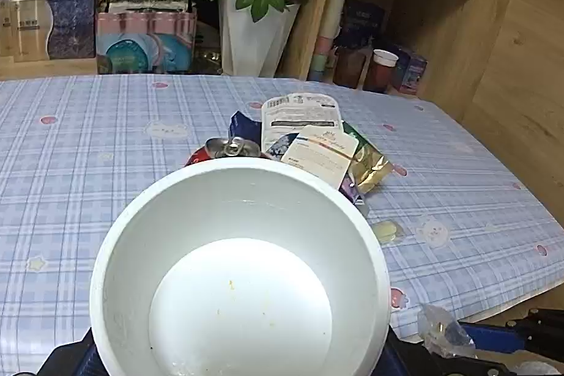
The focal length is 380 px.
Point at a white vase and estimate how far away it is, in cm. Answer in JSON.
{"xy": [252, 47], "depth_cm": 74.8}
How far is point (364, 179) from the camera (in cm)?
47.5
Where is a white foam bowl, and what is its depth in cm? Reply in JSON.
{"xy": [241, 282], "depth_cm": 12.4}
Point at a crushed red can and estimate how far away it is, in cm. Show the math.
Position in the image: (218, 147)
Edges: (194, 152), (258, 144)
Size in the image = √((258 − 194)² + (152 − 144)²) = 64 px
True size ≈ 6.0 cm
Distance = focal length × true size ÷ size in the image = 380 × 6.0 ÷ 64 = 35.6 cm
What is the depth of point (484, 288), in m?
0.399
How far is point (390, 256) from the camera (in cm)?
41.5
